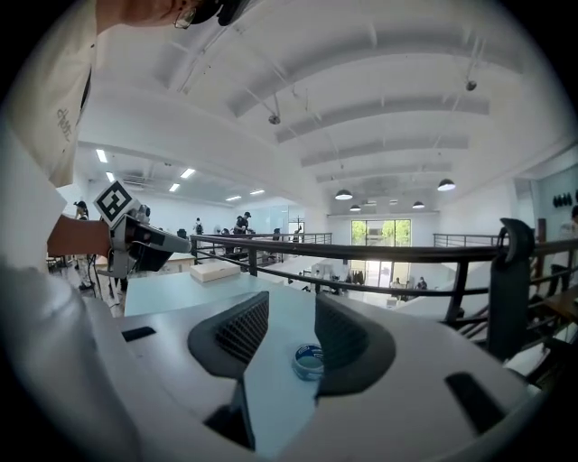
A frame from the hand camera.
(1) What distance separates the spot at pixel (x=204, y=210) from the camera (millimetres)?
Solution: 5978 millimetres
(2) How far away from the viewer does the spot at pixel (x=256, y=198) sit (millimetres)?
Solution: 5550 millimetres
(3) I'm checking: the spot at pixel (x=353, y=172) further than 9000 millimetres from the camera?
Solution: Nope
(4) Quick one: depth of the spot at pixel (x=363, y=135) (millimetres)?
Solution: 3086 millimetres
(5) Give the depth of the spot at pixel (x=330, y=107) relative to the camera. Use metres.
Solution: 2.357 metres
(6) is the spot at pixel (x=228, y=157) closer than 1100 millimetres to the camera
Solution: Nope
